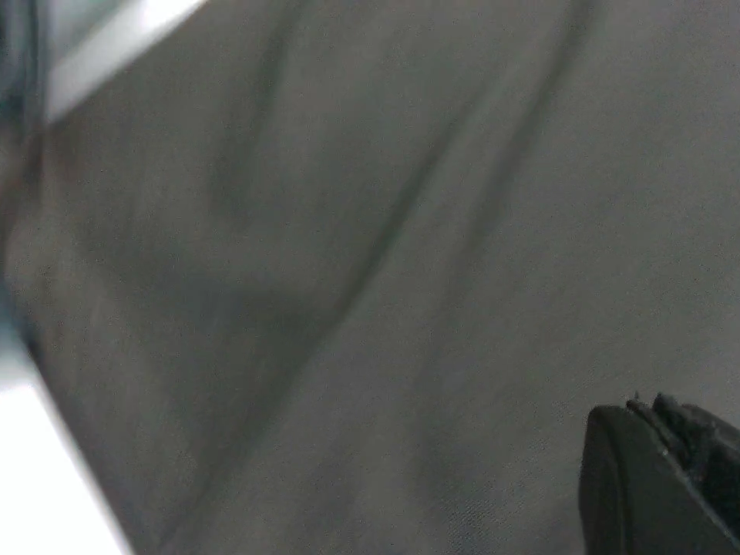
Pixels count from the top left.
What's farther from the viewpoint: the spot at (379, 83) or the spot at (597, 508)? the spot at (379, 83)
